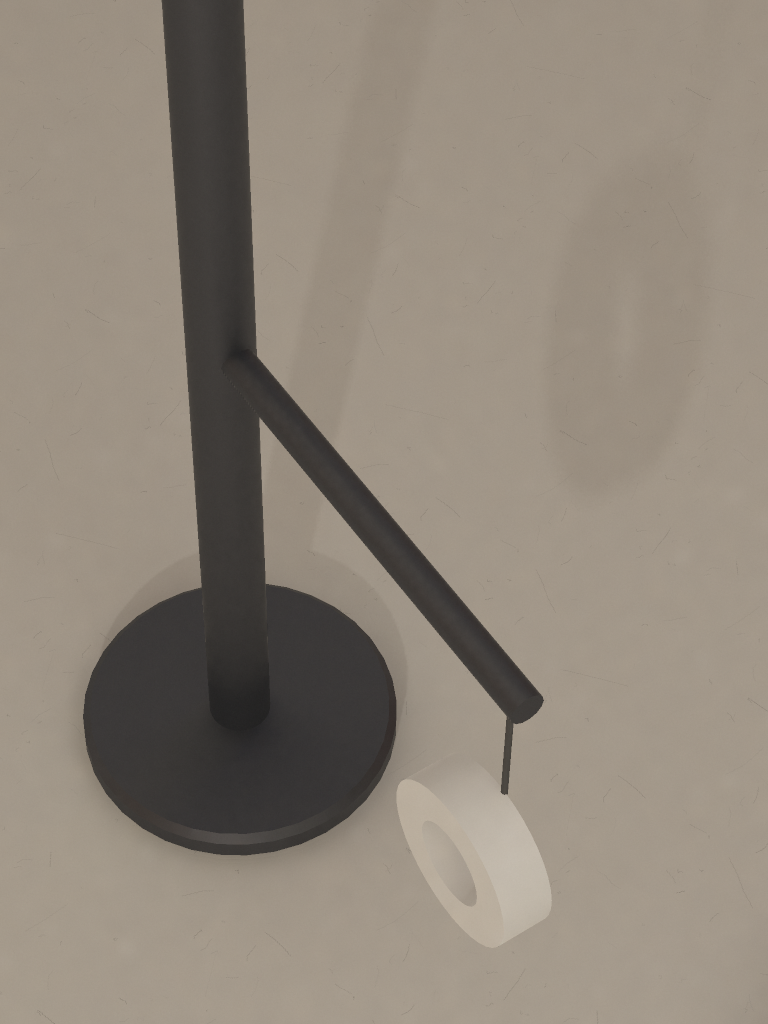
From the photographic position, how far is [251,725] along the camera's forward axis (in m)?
1.159

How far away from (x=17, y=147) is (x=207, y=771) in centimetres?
36.4

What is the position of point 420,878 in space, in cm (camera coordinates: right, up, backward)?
(1.4, -14.1, -113.7)

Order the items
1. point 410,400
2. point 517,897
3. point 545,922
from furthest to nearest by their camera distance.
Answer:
point 410,400
point 545,922
point 517,897

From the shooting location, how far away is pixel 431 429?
1271 mm

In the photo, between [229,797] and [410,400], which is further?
[410,400]

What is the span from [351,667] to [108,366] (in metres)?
0.200

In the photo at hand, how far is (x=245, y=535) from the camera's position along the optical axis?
106.1cm

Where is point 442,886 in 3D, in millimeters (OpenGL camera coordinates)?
(20, -125, -988)

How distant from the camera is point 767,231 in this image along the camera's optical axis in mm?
1343

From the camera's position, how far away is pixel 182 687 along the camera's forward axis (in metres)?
1.172

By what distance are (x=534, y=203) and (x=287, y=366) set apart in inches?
5.85

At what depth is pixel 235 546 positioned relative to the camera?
3.490 feet

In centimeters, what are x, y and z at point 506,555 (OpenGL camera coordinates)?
(5.1, -1.8, -123.1)

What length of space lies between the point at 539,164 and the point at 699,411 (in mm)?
161

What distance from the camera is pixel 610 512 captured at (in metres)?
1.245

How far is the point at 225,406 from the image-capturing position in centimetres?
100.0

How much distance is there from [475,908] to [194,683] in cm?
23.9

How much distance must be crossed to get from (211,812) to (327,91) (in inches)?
16.07

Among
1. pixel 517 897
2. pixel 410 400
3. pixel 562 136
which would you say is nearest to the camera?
pixel 517 897

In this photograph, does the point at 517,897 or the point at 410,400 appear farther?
the point at 410,400

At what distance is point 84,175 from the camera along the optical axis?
1.360m
